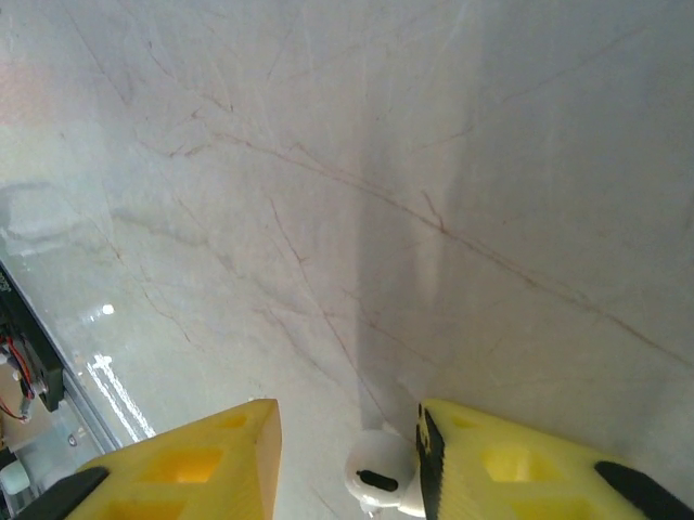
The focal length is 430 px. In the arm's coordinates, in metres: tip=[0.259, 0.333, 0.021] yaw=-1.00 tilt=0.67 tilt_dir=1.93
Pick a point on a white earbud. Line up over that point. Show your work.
White earbud: at (380, 477)
Where the gripper would land: (377, 397)
Gap right in the image ≈ 0.006 m
Gap up in the image ≈ -0.015 m
Image right, in the arm's axes = (cos(yaw), sin(yaw)) = (cos(-1.00), sin(-1.00)) = (0.540, -0.841)
Image up, in the arm's axes = (-sin(yaw), cos(yaw)) = (0.841, 0.540)
Move = gap right × image right + gap up × image up = 0.006 × (0.540, -0.841) + (-0.015) × (0.841, 0.540) = (-0.009, -0.013) m
Target = tip + move = (0.259, 0.333) + (-0.009, -0.013) = (0.250, 0.320) m
Distance to move = √((-0.009)² + (-0.013)²) = 0.016 m
Lined up before moving (within 0.02 m)? 0.016 < 0.02, so yes
